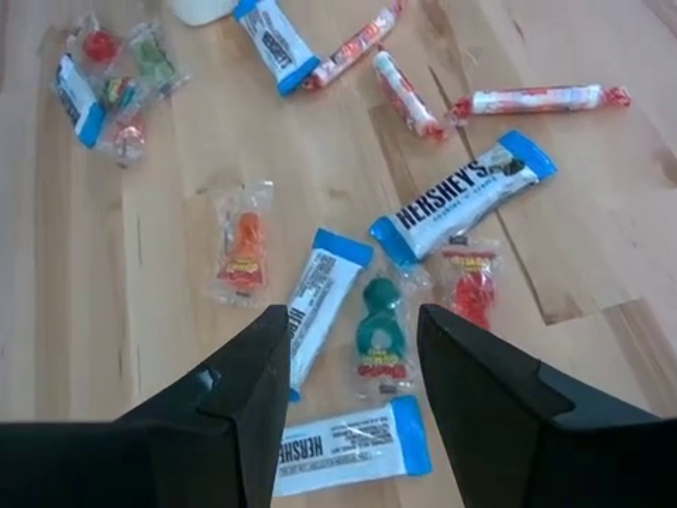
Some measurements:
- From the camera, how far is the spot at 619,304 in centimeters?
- 20.9 cm
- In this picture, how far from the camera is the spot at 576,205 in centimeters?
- 22.9 cm
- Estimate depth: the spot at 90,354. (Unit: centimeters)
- 27.4 cm
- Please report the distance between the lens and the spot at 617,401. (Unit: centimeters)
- 6.6 cm
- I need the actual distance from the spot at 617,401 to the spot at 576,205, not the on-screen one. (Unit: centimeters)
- 18.6 cm
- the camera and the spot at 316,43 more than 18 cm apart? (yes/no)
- yes
